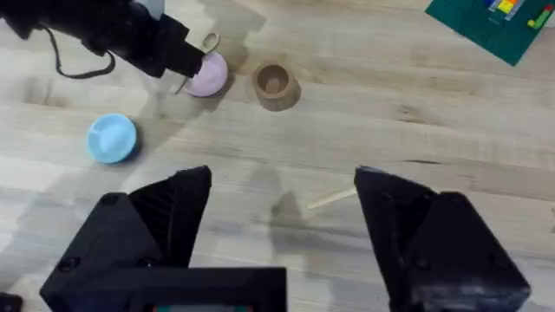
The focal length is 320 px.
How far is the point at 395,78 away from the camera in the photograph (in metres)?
0.492

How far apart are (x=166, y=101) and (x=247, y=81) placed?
0.133m

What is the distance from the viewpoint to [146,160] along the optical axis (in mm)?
491

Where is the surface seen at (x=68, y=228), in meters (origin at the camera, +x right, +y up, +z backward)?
(-0.321, -0.117, -0.479)

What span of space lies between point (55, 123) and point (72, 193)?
0.394 ft

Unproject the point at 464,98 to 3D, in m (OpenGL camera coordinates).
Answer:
(0.277, 0.080, -0.480)

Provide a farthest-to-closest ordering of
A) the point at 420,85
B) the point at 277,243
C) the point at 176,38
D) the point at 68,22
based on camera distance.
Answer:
1. the point at 420,85
2. the point at 277,243
3. the point at 176,38
4. the point at 68,22

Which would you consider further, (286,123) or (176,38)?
(286,123)

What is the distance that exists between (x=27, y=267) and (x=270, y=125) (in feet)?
1.384

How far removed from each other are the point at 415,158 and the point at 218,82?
0.320 m

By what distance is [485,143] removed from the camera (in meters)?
0.466

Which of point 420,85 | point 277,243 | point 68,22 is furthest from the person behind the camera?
point 420,85

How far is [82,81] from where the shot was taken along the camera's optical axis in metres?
0.522

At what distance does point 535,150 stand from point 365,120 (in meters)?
0.247

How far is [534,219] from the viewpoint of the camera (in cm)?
44.2

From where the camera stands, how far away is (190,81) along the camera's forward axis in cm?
50.1

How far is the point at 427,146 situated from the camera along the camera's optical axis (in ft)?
1.542

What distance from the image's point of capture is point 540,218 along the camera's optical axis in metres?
0.442

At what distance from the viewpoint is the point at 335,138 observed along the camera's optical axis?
48.0 centimetres

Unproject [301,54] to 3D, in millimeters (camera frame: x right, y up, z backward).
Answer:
(32, 156, -508)

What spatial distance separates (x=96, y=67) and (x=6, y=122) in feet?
0.557

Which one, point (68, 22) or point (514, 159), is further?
point (514, 159)

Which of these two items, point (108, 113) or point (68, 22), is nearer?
point (68, 22)
